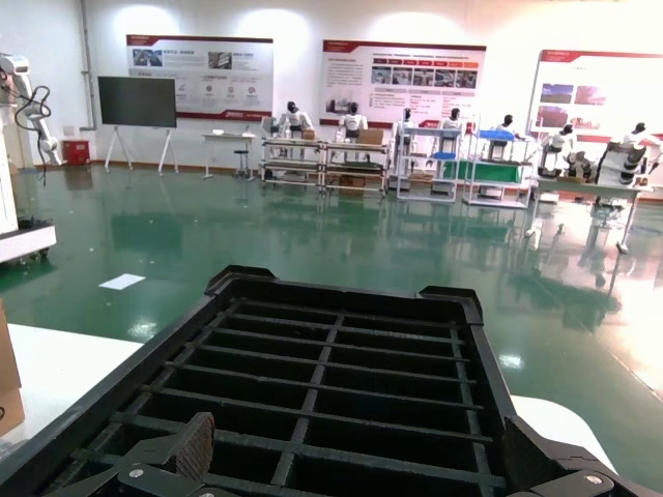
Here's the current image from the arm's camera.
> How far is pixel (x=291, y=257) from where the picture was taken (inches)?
131.7 in.
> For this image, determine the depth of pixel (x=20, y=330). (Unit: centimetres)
68.1 cm.
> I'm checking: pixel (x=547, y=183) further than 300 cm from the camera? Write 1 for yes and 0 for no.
1
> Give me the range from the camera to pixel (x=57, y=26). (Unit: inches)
254.3 in.
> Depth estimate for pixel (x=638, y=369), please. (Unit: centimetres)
213.7 cm.
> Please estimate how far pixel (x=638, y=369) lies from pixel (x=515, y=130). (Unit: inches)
178.3 in.
